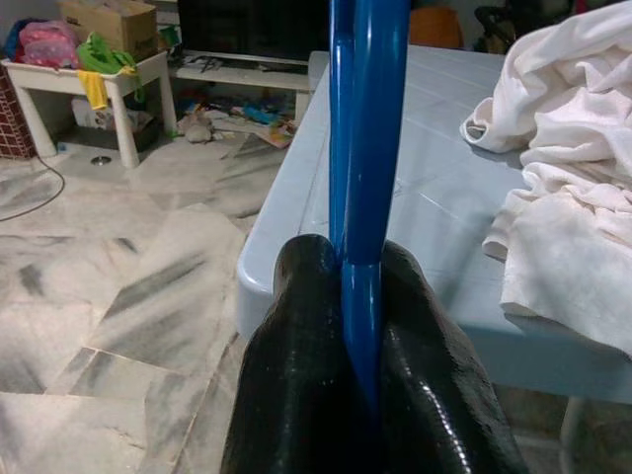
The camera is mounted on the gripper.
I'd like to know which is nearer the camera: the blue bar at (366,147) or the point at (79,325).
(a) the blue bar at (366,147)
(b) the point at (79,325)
a

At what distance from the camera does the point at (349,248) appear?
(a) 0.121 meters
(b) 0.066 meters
b

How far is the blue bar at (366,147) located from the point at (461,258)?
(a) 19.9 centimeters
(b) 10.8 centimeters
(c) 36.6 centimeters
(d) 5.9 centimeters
a

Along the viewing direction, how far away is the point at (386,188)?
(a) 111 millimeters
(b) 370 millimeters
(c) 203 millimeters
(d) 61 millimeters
d

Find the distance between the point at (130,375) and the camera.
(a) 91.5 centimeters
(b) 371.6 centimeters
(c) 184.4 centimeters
a

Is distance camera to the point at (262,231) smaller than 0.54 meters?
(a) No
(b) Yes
b

